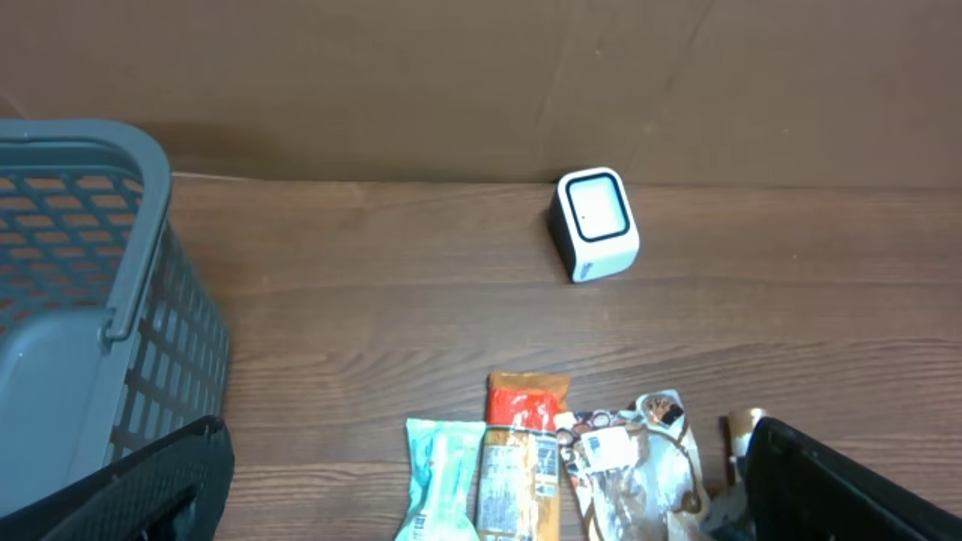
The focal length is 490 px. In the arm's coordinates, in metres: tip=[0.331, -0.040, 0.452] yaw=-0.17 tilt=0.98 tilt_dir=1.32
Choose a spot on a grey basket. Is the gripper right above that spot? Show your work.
Grey basket: pixel (111, 323)
Going straight down, the gripper lands at: (427, 528)
Offset right in the image ≈ -0.207 m
Offset up in the image ≈ 0.100 m
Image right, in the arm's axes = (cos(yaw), sin(yaw)) = (cos(-0.17), sin(-0.17)) = (0.986, -0.169)
Image up, in the arm's axes = (-sin(yaw), cos(yaw)) = (0.169, 0.986)
Move = offset right × image right + offset up × image up = -0.207 × (0.986, -0.169) + 0.100 × (0.169, 0.986) = (-0.187, 0.134) m
Goal = tip + move = (0.331, -0.040) + (-0.187, 0.134) = (0.144, 0.094) m
Distance to move = √((-0.187)² + 0.134²) = 0.230 m
Lined up (within 0.02 m)? 0.230 ≥ 0.02, so no
